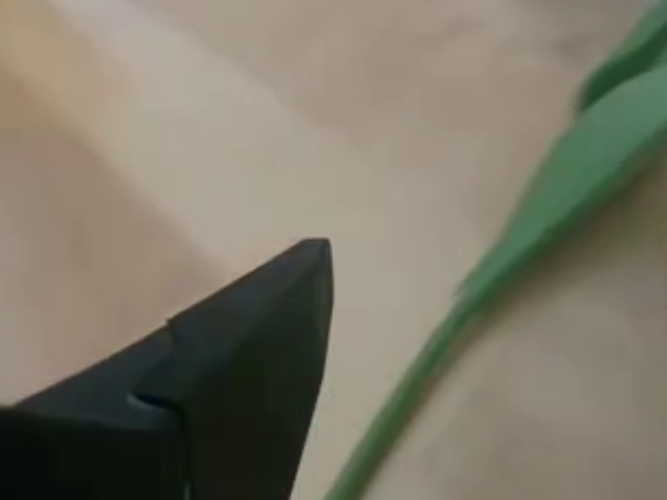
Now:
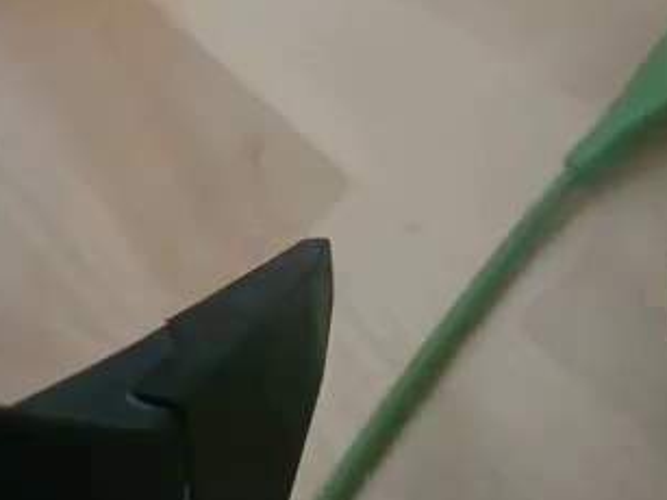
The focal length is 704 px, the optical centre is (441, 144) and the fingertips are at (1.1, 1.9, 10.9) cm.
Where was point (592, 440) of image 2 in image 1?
out of view
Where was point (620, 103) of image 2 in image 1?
[509, 229]
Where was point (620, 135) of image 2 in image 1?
[504, 267]
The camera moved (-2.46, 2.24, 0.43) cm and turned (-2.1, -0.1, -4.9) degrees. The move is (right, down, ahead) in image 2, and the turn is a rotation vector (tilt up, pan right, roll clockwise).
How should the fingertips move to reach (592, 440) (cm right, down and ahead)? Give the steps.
Match in image 1: out of view, so can't triangulate
Estimated depth ≈ 12.0 cm
Right of the camera = (x - centre x) · depth / focal length = (592 - 441) · 12.0 / 704 = 2.6 cm
Down from the camera = (y - centre y) · depth / focal length = (440 - 144) · 12.0 / 704 = 5.0 cm
From the fingertips = (right, down, depth) - fingertips = (2.6, 5.0, 12.0) - (1.1, 1.9, 10.9) = (1.5, 3.1, 1.1) cm
If I closed now, would that point be between the fingertips? no
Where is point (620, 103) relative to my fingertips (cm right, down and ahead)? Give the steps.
Match in image 1: (509, 229)
Lens distortion: small
Corrected for the turn = (509, 229) rotated by (2.1, 0.1, 4.9) degrees = (504, 208)
Shift in x = 504 - 620 = -116 px
Pixels from centre = 504 - 441 = 63 px
Depth = (focal length · move right - pixels from centre · move ahead) / shift = (704 · (-2.46) - 63 · 0.43) / (-116) = (-1731.84 - 27.09) / (-116) = -1758.93 / (-116) = 15.2 cm
Right of the camera = (x - centre x) · depth / focal length = (620 - 441) · 15.2 / 704 = 3.9 cm
Down from the camera = (y - centre y) · depth / focal length = (103 - 144) · 15.2 / 704 = -0.9 cm
From the fingertips = (right, down, depth) - fingertips = (3.9, -0.9, 15.2) - (1.1, 1.9, 10.9) = (2.8, -2.8, 4.3) cm
If I closed now, would that point be between the fingertips? no
